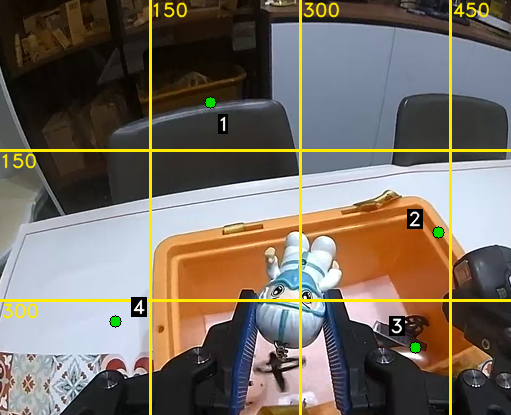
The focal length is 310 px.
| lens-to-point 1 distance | 96 cm |
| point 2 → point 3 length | 13 cm |
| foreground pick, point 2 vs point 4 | point 2 |
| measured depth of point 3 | 28 cm |
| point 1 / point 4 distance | 77 cm |
